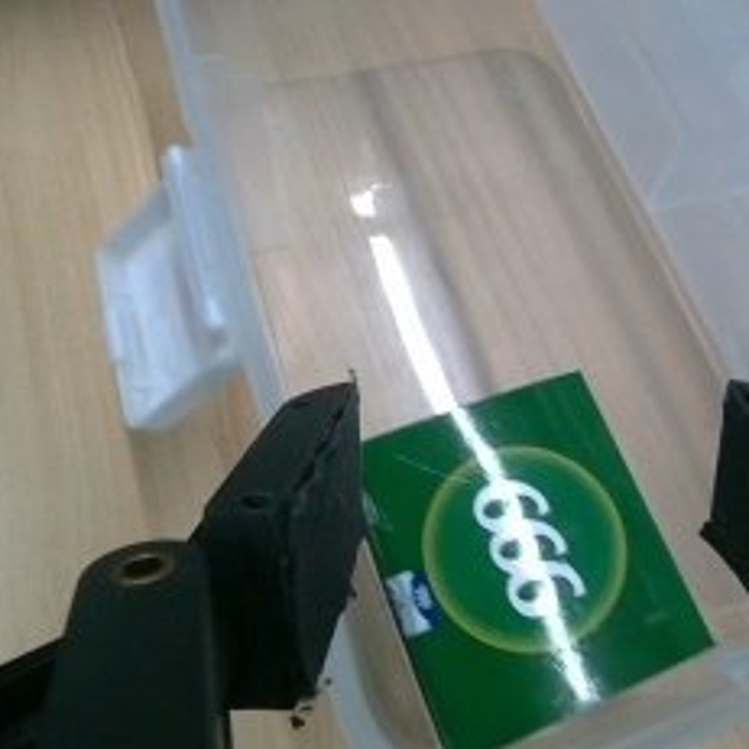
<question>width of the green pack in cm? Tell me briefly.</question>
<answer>For the green pack, the width is 7.2 cm.</answer>
